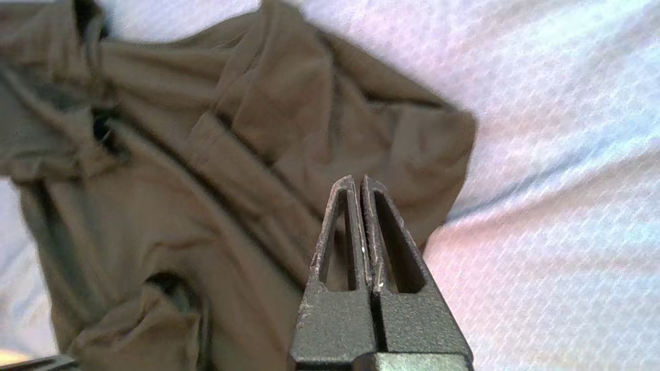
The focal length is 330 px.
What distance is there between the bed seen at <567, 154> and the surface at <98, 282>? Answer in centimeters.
Approx. 39.6 cm.
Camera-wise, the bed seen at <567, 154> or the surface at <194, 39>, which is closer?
The bed seen at <567, 154>.
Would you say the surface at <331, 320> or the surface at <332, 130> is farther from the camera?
The surface at <332, 130>.
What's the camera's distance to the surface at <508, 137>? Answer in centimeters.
Approx. 20.1 cm.
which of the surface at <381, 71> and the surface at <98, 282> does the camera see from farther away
The surface at <98, 282>.
